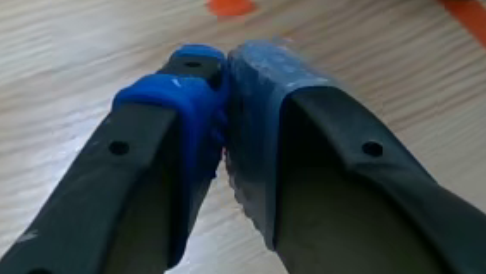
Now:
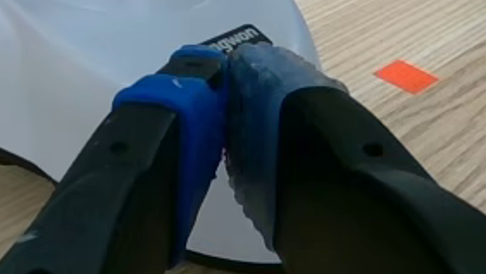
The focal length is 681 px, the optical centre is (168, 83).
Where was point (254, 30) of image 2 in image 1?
out of view
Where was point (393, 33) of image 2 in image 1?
out of view
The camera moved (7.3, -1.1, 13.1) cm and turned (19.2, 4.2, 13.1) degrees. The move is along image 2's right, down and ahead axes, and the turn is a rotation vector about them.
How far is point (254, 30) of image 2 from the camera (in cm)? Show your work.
Match in image 1: out of view, so can't triangulate
Estimated depth ~ 18.2 cm
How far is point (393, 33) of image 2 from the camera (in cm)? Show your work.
Match in image 1: out of view, so can't triangulate
Estimated depth ~ 30.6 cm
